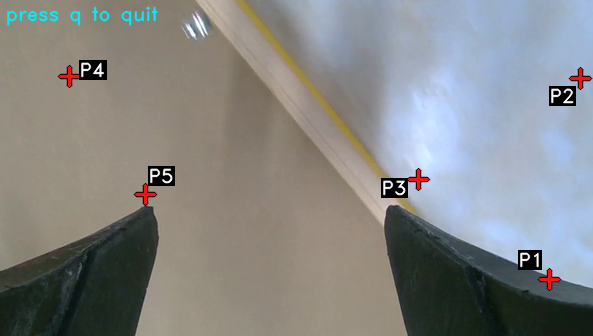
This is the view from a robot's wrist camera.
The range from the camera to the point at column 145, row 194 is twenty-four centimetres.
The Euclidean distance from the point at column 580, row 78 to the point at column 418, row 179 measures nine centimetres.
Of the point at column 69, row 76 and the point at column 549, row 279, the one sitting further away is the point at column 69, row 76.
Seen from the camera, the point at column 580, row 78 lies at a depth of nineteen centimetres.
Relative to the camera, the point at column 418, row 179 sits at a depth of twenty-two centimetres.
